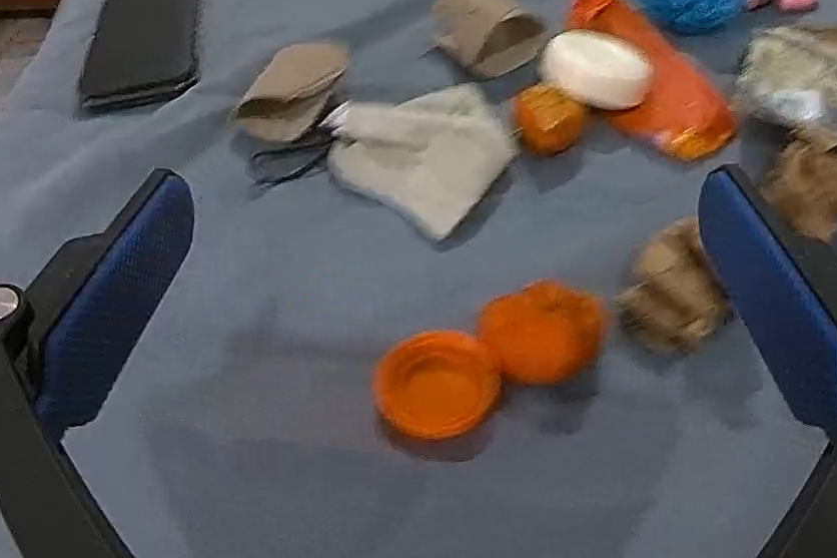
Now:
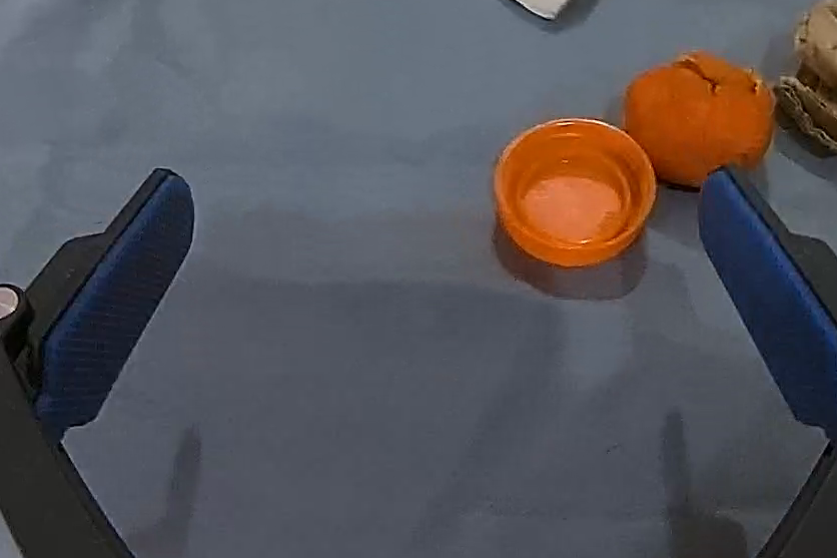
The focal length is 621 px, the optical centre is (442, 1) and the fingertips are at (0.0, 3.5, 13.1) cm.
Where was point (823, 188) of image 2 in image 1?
[652, 380]
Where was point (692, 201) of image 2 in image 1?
[530, 395]
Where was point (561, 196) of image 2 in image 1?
[427, 387]
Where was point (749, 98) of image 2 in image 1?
[577, 320]
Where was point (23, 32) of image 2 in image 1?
[23, 226]
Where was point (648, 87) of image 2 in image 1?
[493, 315]
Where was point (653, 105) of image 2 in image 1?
[496, 328]
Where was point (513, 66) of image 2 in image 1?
[405, 281]
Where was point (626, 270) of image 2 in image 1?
[473, 443]
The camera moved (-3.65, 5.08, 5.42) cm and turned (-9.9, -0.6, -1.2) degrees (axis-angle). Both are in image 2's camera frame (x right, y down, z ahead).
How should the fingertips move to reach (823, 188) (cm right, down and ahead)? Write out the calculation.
Match in image 1: (652, 380)
Lens distortion: too large to triangulate
Depth: about 15.0 cm
Right of the camera: about 11.1 cm
Down from the camera: about 5.5 cm
From the fingertips = (right, down, depth) - fingertips = (11.1, 5.5, 15.0) - (0.0, 3.5, 13.1) = (11.1, 2.0, 1.9) cm
Between the fingers? no
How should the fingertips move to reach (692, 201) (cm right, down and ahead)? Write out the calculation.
Match in image 1: (530, 395)
Lens distortion: large, but it has little effect on this depth
Without the rotation = (530, 395) rotated by (9.9, 0.6, 1.2) degrees = (522, 260)
Parallax in x = 522 - 692 = -170 px
Pixels from centre = 522 - 442 = 80 px
Depth = (focal length * move right - pixels from centre * move ahead) / parallax = (621 * (-3.65) - 80 * 5.42) / (-170) = (-2266.65 - 433.6) / (-170) = -2700.25 / (-170) = 15.9 cm
Right of the camera: about 7.1 cm
Down from the camera: about 5.7 cm
From the fingertips = (right, down, depth) - fingertips = (7.1, 5.7, 15.9) - (0.0, 3.5, 13.1) = (7.1, 2.2, 2.8) cm
Between the fingers? no
